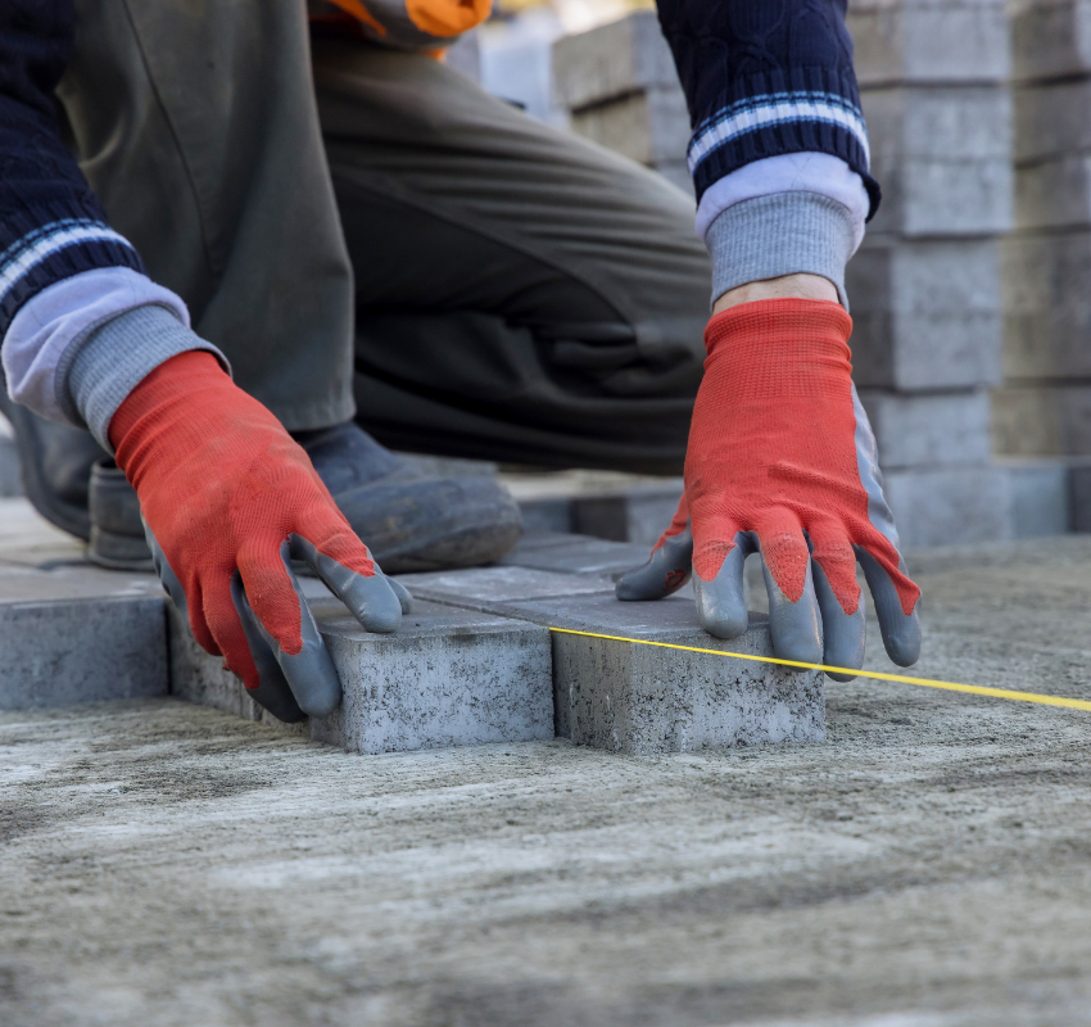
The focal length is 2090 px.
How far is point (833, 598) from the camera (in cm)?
113.2
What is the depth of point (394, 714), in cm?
113.6
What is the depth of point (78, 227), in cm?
126.0
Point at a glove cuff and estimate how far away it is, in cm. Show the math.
Location: (779, 326)
Edge pixels: (705, 330), (851, 322)
Size in pixels = √((851 - 705)² + (330 - 322)²) = 146 px
Actual size ≈ 8.6 cm
Depth = focal length × actual size / size in pixels = 2090 × 8.6 / 146 = 123.1 cm
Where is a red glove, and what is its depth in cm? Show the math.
Location: (784, 492)
Edge pixels: (759, 302), (810, 661)
Size in pixels = √((810 - 759)² + (661 - 302)²) = 363 px
Actual size ≈ 20.6 cm
Depth = focal length × actual size / size in pixels = 2090 × 20.6 / 363 = 118.6 cm
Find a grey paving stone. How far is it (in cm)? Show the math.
Location: (404, 681)
Edge pixels: (171, 678), (551, 686)
Size in pixels = √((551 - 171)² + (686 - 678)²) = 380 px
Actual size ≈ 20.9 cm
Depth = focal length × actual size / size in pixels = 2090 × 20.9 / 380 = 115.0 cm
